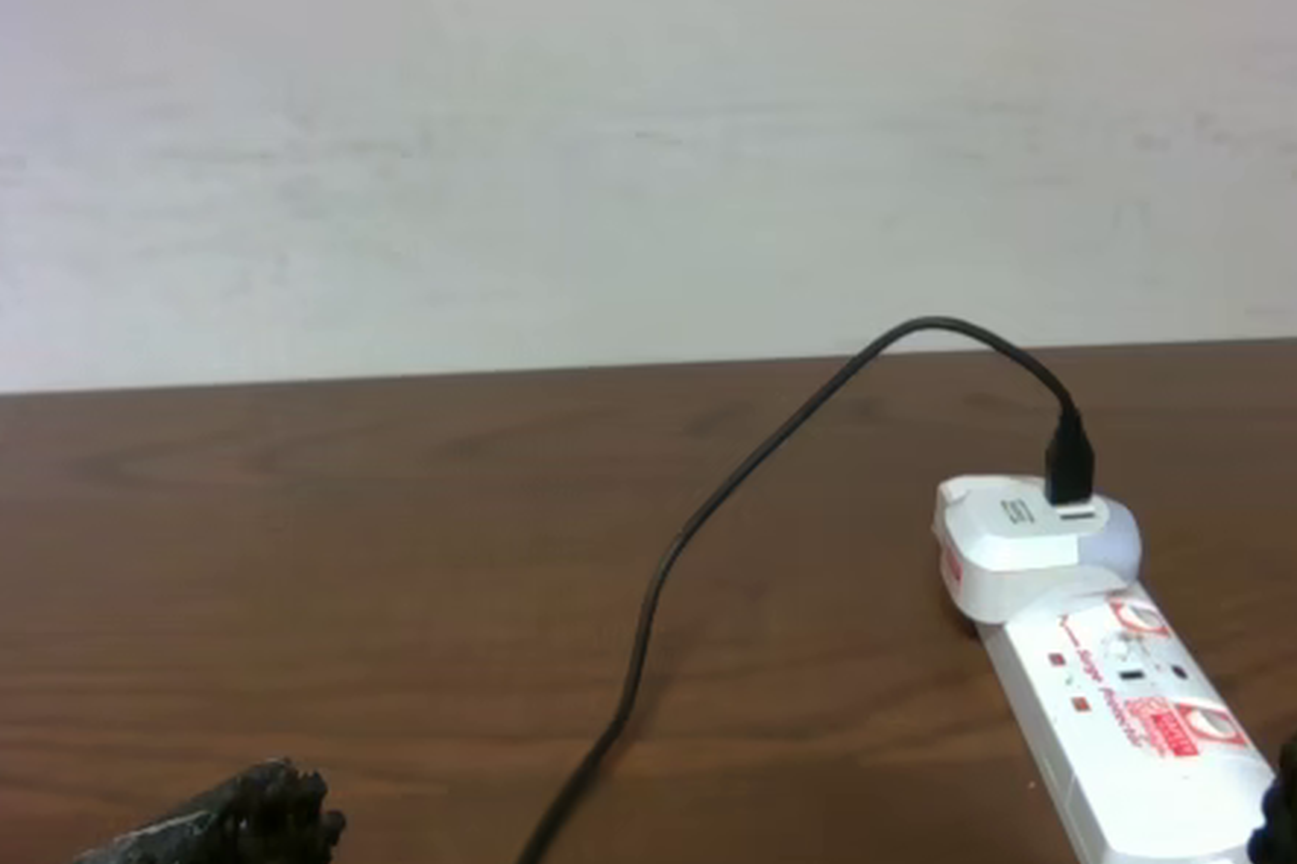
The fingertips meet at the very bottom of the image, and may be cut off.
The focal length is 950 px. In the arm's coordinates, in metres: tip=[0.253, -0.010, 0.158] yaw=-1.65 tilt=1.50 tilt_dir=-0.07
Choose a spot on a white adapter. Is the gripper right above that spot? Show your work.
White adapter: at (1157, 774)
Going straight down, the gripper lands: below the image
Error right in the image ≈ 0.108 m
Error up in the image ≈ 0.136 m
Image right, in the arm's axes = (cos(yaw), sin(yaw)) = (cos(-1.65), sin(-1.65)) = (-0.079, -0.997)
Image up, in the arm's axes = (-sin(yaw), cos(yaw)) = (0.997, -0.079)
Move = error right × image right + error up × image up = 0.108 × (-0.079, -0.997) + 0.136 × (0.997, -0.079) = (0.127, -0.118) m
Target = tip + move = (0.253, -0.010) + (0.127, -0.118) = (0.380, -0.128) m
Distance to move = √(0.127² + (-0.118)²) = 0.173 m
Lined up (within 0.02 m)? 0.173 ≥ 0.02, so no
